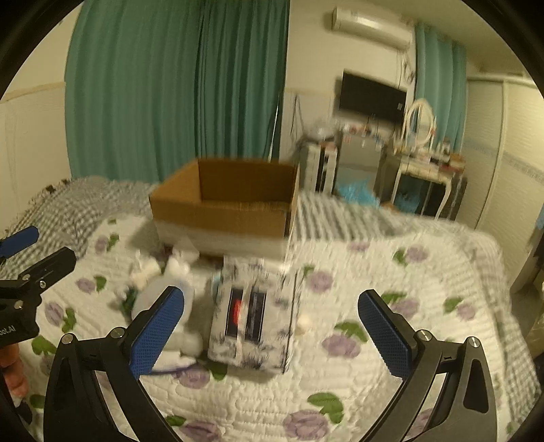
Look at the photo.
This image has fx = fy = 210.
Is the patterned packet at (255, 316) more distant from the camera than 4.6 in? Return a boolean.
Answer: true
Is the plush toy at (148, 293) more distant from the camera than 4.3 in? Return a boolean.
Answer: true
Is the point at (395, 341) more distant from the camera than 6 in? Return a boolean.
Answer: false
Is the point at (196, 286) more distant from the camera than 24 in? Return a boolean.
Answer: false
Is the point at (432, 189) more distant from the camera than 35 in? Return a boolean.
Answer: true
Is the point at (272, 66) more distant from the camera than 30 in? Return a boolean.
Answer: true
